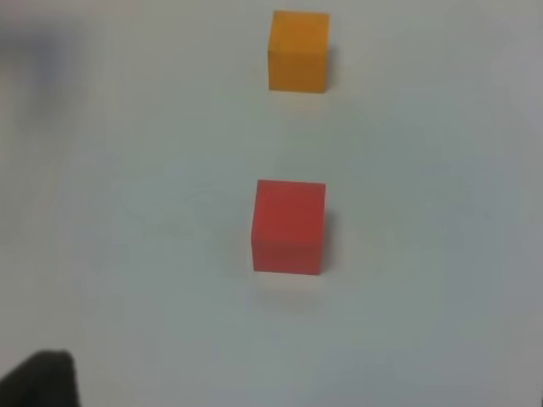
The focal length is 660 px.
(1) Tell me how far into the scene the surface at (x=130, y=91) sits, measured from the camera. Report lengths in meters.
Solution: It's 0.49 meters away.
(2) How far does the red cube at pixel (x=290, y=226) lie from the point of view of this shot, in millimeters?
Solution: Depth: 368 millimeters.
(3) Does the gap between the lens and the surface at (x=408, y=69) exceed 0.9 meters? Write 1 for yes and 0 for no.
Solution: 0
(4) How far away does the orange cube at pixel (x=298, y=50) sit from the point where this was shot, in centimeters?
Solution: It's roughly 45 centimeters from the lens.
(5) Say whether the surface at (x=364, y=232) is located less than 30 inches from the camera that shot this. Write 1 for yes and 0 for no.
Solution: 1
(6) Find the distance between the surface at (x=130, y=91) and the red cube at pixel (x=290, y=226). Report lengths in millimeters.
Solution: Approximately 190 millimeters.
